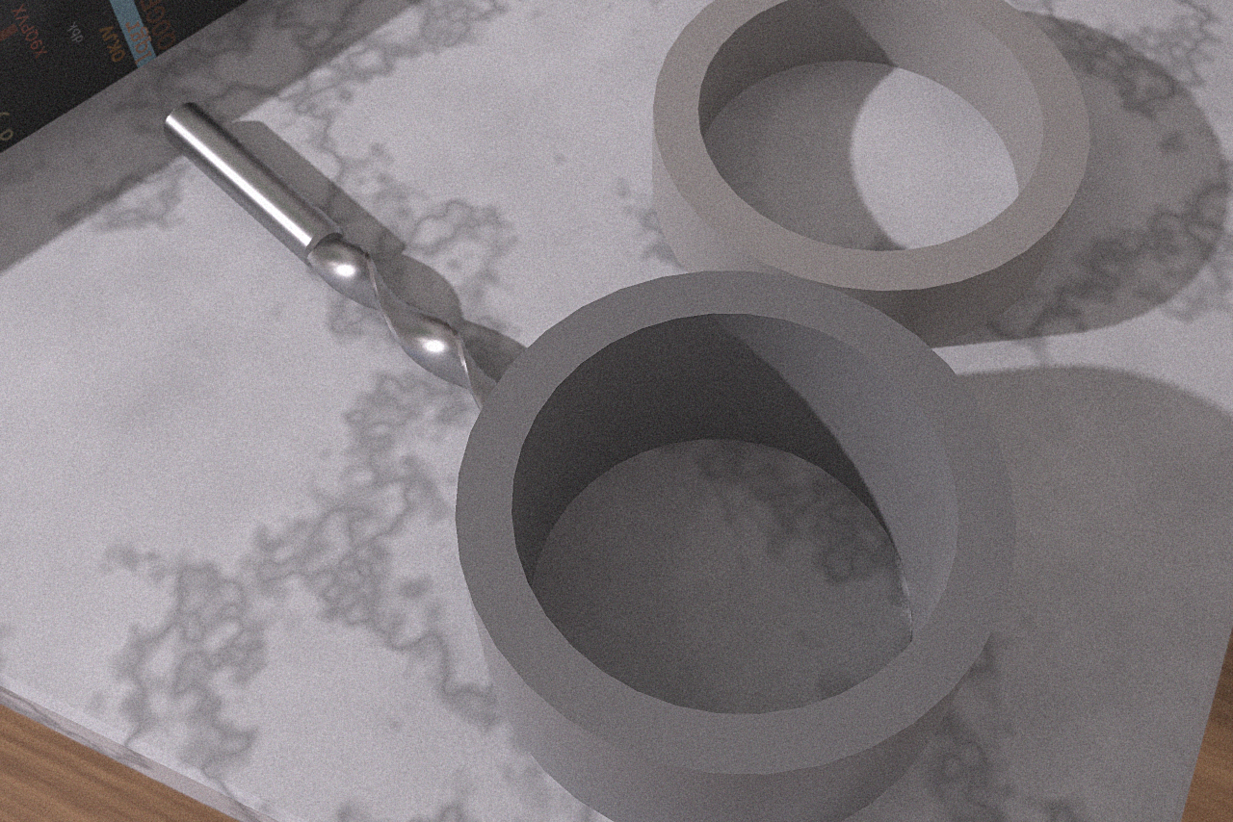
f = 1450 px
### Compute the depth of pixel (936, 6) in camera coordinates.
13.3 inches.

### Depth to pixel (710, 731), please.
9.0 inches.

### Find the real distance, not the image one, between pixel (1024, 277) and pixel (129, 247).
8.0 inches.

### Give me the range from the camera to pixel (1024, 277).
12.4 inches.

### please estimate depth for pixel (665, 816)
9.9 inches.

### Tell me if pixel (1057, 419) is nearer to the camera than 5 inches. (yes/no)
No.

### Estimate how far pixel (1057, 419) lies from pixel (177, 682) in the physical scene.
7.4 inches.

